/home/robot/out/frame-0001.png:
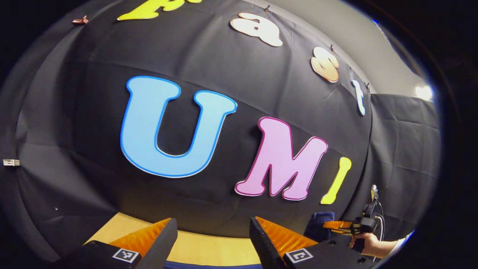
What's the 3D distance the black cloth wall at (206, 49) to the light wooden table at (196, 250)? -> Around 31.4 inches, point to point.
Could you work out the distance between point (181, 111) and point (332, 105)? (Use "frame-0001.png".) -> Around 24.8 inches.
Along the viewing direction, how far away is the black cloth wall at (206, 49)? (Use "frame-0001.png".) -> Depth: 15.5 inches.
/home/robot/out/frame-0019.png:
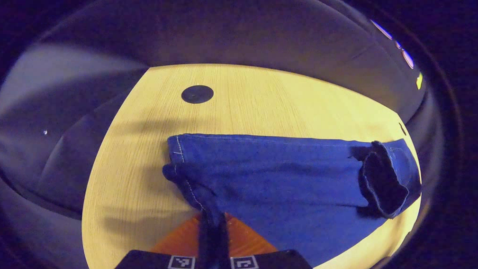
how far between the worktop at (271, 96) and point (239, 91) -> Approximately 2.2 inches.
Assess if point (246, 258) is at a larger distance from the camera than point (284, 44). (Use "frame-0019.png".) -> no
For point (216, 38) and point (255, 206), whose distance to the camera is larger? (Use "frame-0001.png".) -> Farther: point (255, 206)
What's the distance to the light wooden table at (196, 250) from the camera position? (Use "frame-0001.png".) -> Roughly 15.7 inches.
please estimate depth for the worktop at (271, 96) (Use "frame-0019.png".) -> About 10.1 inches.
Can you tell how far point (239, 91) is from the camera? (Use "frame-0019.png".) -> About 10.0 inches.
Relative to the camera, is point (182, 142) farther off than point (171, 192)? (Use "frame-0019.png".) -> yes
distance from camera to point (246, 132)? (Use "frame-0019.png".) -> Approximately 8.1 inches.
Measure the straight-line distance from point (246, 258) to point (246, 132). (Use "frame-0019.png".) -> About 6.6 inches.
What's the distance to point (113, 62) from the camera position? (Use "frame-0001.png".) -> About 12.4 inches.
